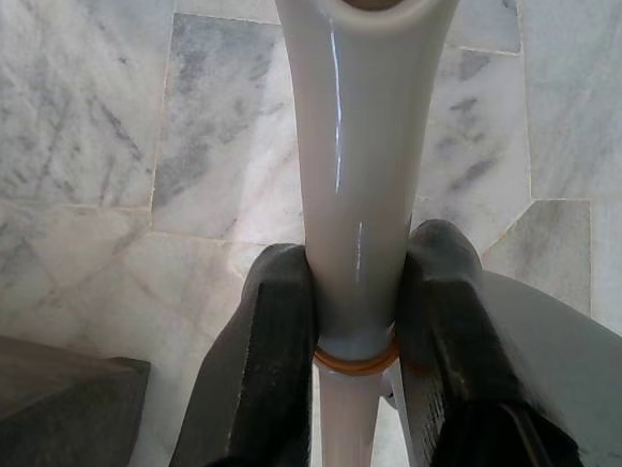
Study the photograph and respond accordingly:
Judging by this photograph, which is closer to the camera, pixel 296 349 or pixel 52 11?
pixel 296 349

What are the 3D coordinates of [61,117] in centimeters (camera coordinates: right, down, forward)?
(-37.1, -17.3, 65.9)

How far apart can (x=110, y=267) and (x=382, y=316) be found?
2.152ft

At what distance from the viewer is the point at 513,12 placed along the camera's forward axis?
629mm

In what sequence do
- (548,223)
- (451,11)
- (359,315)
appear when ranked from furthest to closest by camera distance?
(548,223)
(359,315)
(451,11)

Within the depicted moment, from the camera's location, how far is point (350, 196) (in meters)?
0.072

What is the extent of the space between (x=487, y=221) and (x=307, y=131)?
0.614 m

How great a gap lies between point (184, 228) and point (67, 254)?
182mm

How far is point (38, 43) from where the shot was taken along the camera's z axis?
2.159ft

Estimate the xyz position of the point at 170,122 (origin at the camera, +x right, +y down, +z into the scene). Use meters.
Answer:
(-0.208, -0.164, 0.654)

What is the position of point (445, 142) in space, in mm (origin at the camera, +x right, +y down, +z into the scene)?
(194, -130, 627)

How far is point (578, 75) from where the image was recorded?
0.632m

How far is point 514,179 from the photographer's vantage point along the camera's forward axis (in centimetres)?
62.9

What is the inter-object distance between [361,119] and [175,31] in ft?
2.234

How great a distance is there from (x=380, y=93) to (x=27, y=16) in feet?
2.600

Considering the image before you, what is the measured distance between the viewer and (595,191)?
632 millimetres

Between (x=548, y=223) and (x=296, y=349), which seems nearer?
(x=296, y=349)

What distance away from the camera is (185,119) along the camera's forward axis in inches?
25.69

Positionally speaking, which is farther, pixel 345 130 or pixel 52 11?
pixel 52 11

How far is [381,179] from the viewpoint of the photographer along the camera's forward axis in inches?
2.74

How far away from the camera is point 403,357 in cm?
8.7

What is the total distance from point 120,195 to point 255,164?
8.21 inches

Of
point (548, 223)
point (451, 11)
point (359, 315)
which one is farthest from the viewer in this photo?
point (548, 223)
